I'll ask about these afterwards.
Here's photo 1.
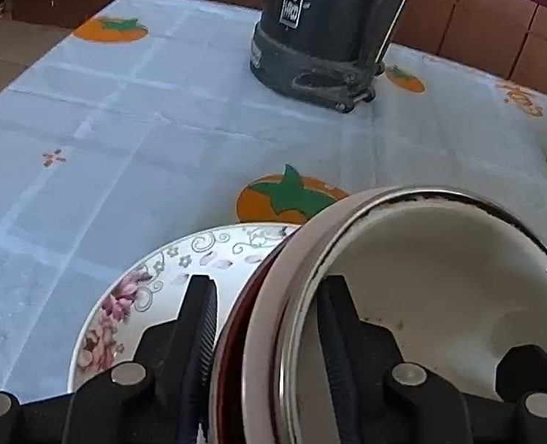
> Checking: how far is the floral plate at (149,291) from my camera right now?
About 19.8 cm
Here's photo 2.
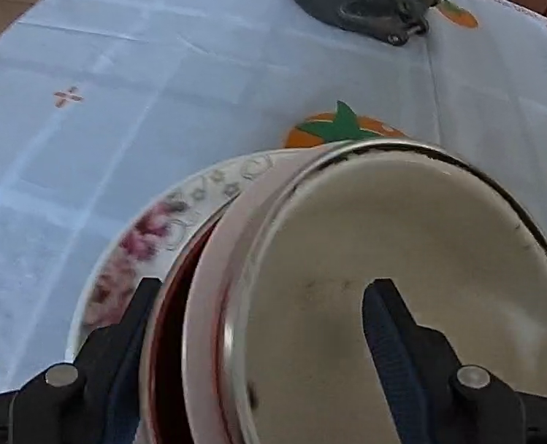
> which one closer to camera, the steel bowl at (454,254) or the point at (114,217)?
The steel bowl at (454,254)
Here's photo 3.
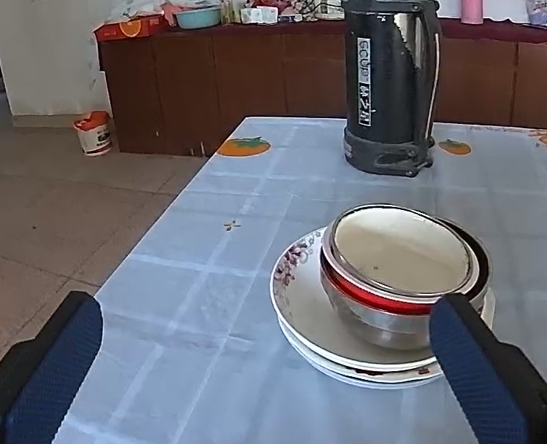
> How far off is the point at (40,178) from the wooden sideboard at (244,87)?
About 148.4 cm
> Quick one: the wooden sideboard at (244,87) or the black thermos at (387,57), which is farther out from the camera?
The wooden sideboard
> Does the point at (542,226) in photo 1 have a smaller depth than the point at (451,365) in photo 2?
No
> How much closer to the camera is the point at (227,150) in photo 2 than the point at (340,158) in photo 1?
11.4 cm
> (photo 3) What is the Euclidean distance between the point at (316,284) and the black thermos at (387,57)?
About 31.3 cm
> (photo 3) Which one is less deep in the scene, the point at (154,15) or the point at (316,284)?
The point at (316,284)
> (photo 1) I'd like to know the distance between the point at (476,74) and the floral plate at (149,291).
About 54.9 cm
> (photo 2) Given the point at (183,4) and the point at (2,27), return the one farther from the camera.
The point at (2,27)
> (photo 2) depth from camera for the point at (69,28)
About 29.6 cm
